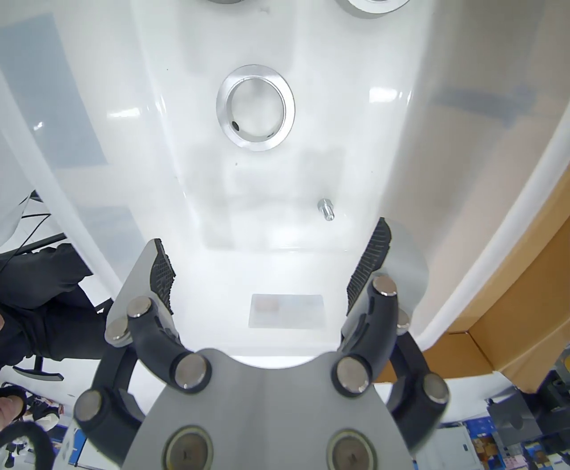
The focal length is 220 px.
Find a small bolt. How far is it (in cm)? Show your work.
Location: (327, 208)
Endpoints: (322, 198), (330, 221)
Apparent size = √((330 - 322)² + (221 - 198)²) = 24 px
Actual size ≈ 2.1 cm
Depth = focal length × actual size / apparent size = 220 × 2.1 / 24 = 19.2 cm
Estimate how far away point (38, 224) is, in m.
1.018
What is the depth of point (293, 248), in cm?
22.1
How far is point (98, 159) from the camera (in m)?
0.102
